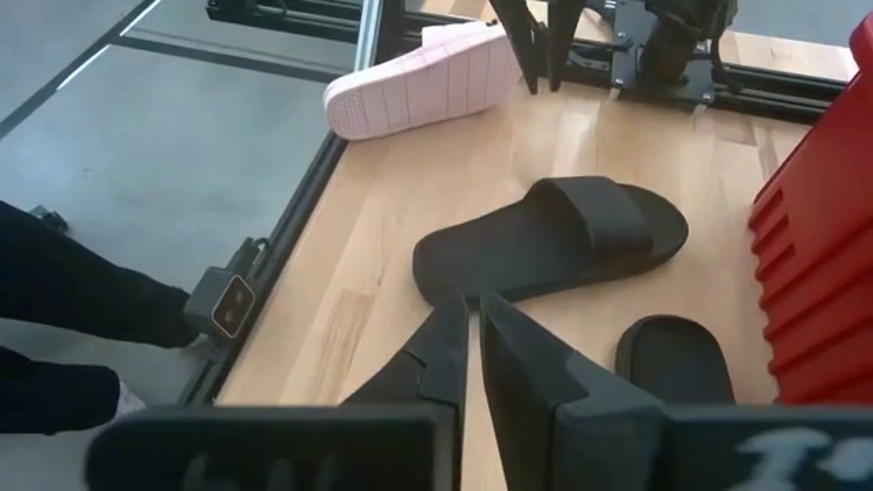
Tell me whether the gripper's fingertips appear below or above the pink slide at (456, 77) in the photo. below
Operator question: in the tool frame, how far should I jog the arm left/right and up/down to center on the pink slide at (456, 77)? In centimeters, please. right: 1.1, up: 5.7
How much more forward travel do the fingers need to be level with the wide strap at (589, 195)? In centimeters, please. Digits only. 29.6
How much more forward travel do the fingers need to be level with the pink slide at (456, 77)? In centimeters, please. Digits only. 43.0
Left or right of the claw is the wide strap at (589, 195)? right
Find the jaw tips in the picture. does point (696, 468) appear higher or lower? lower
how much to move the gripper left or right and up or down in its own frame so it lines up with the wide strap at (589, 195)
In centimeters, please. right: 12.8, down: 4.4
